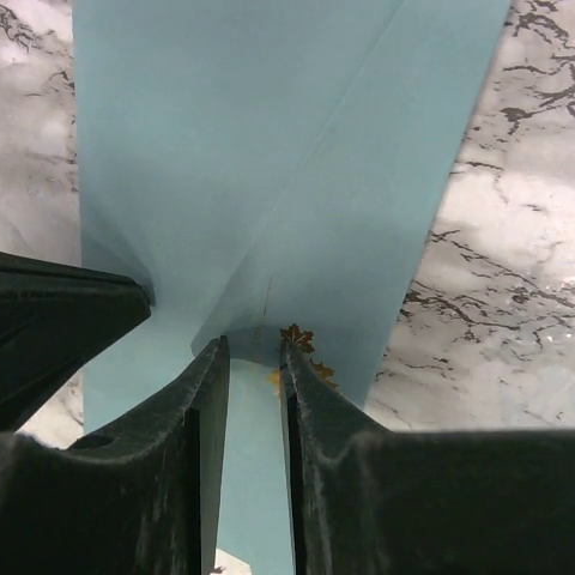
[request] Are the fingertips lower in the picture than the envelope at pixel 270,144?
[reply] yes
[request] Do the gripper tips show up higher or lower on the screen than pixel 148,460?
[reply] higher
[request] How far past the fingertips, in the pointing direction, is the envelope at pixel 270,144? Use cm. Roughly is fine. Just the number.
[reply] 3
